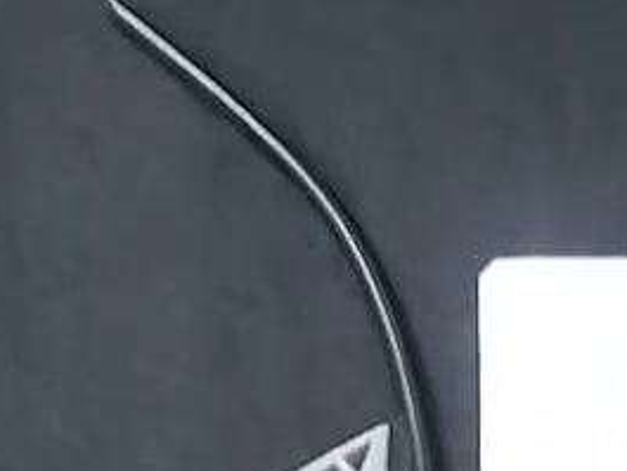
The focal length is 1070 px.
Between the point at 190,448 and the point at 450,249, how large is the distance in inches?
1.80

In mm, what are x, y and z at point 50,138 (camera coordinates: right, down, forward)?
(-39, -14, 168)

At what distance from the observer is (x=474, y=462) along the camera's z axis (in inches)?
5.68

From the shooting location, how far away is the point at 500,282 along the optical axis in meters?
0.121

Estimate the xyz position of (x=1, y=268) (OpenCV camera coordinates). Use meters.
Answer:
(-0.045, 0.005, 0.164)

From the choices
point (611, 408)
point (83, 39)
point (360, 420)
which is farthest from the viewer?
point (83, 39)

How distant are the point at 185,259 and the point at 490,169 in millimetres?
46

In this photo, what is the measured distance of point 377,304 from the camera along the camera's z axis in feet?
0.496

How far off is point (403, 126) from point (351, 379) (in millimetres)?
38

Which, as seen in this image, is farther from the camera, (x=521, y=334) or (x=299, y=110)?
(x=299, y=110)

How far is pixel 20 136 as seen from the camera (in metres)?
0.169

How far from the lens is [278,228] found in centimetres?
15.8

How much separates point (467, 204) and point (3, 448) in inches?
2.90

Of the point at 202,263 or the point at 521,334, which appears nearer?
the point at 521,334

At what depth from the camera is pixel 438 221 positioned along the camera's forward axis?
15.3cm

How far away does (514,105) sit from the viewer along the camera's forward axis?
0.511ft

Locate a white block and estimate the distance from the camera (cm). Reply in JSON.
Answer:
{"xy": [561, 344], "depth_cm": 11.8}

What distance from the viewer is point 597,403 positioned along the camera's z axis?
0.116 meters
